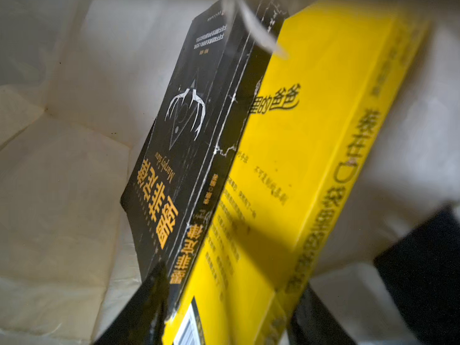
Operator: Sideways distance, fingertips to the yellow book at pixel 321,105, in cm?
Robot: Right: 3.4 centimeters
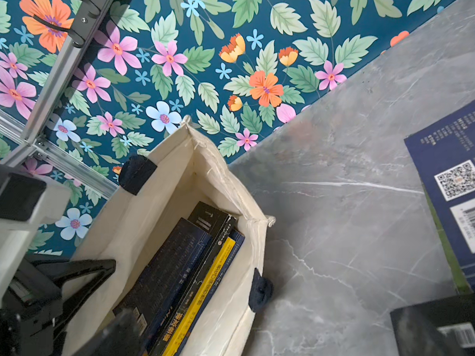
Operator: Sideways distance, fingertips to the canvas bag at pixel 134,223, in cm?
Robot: Left: 15.0 centimeters
